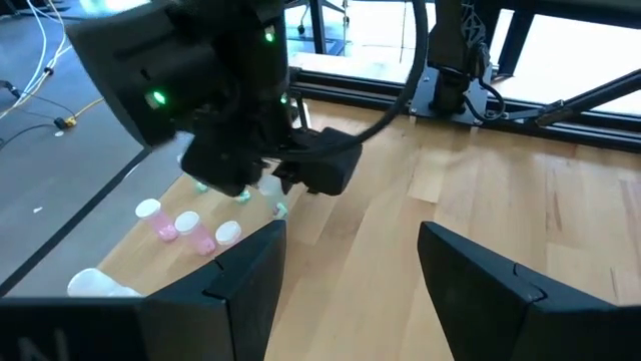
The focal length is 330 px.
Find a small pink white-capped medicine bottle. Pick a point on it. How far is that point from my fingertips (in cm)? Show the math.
Where the fingertips would meet: at (353, 240), depth ≈ 11.0 cm
Small pink white-capped medicine bottle: at (150, 212), depth ≈ 37.8 cm
Ahead = object depth − fingertip depth = 37.8 − 11.0 = 26.8 cm
Right of the fingertips ≈ -21.2 cm
Down from the fingertips ≈ 1.4 cm
Distance = √(ahead² + right² + down²) = √(26.8² + (-21.2)² + 1.4²) = 34.2 cm
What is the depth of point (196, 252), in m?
0.403
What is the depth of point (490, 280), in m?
0.067
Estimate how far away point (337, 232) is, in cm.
45.8
